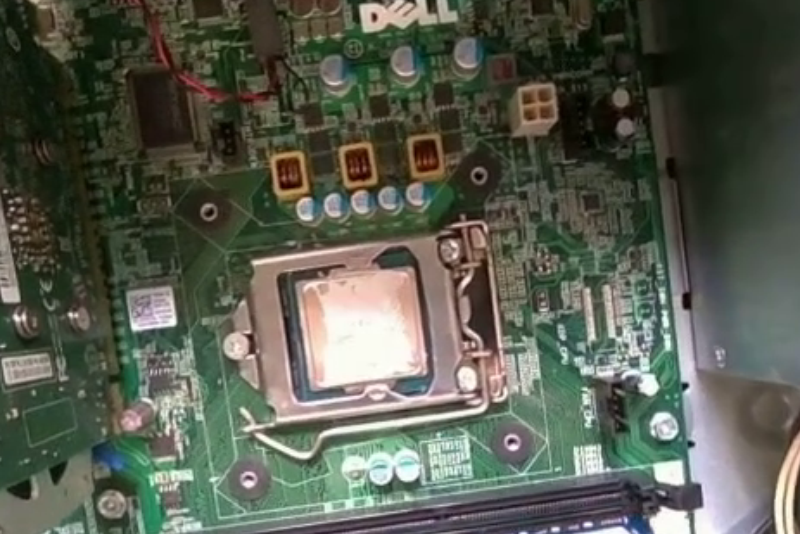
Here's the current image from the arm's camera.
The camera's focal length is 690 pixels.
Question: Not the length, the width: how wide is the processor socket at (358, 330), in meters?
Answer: 0.047

